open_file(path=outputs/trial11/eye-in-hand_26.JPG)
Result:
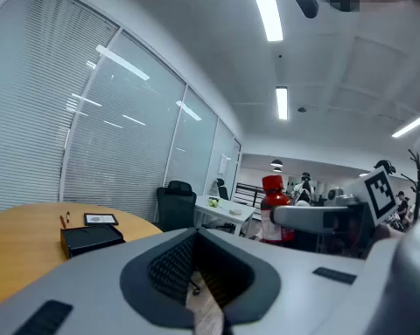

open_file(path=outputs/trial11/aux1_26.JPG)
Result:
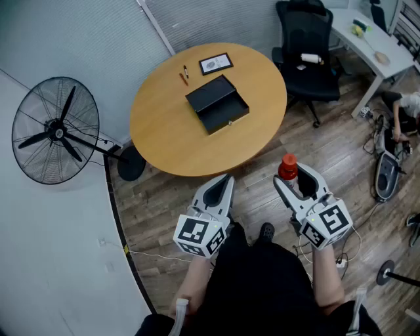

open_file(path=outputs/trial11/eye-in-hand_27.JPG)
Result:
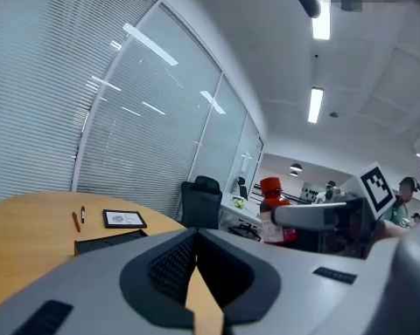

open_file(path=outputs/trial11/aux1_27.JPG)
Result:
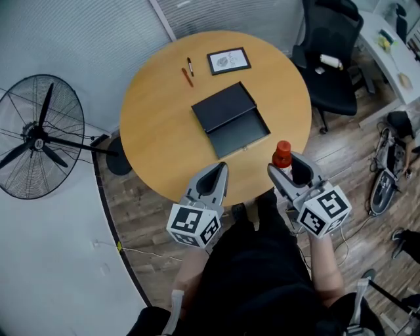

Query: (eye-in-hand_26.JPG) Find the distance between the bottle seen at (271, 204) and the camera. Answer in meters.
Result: 0.167 m
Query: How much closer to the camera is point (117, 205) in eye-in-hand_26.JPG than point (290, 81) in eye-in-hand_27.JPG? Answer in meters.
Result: 1.250 m
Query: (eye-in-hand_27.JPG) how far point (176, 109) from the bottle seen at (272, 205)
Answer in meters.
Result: 1.200 m
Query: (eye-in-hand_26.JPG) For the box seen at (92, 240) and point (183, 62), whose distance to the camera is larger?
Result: point (183, 62)
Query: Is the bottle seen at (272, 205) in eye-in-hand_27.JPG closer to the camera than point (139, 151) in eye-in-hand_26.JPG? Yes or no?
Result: yes
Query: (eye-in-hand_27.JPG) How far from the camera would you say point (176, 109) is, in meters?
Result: 1.135 m
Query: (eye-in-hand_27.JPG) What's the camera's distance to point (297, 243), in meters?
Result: 0.136 m
